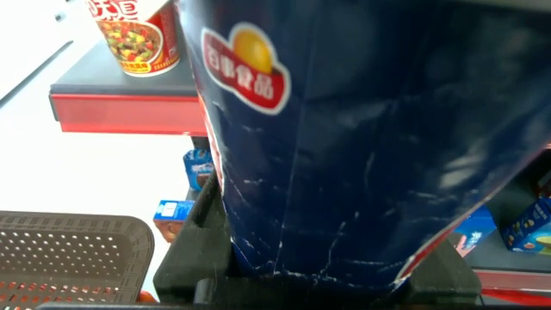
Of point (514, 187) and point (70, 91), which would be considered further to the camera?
point (514, 187)

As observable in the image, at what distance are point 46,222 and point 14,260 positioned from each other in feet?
0.23

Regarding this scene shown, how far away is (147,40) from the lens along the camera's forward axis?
26.8cm

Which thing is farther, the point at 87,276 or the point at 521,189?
the point at 521,189

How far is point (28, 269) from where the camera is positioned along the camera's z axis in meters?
0.27

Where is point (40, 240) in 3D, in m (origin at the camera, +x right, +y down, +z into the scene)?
(-0.208, 0.072, 0.246)

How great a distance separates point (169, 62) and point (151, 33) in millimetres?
35

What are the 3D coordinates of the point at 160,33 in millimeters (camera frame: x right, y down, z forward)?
(-113, -119, 272)

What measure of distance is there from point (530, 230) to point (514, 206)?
0.12 meters

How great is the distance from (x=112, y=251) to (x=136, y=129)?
118 mm

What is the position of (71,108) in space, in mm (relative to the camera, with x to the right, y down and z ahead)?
(-208, -49, 285)

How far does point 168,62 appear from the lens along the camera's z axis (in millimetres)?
295

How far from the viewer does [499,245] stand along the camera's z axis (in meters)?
0.60

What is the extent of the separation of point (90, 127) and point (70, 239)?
0.12 m

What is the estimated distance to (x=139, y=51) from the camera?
272 millimetres

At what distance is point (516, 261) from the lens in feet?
1.92

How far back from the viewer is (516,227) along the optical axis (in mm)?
590

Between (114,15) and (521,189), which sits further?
(521,189)

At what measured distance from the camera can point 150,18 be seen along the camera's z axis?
257mm

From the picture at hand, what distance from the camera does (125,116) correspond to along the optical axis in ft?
0.93

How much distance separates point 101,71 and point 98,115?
0.164ft
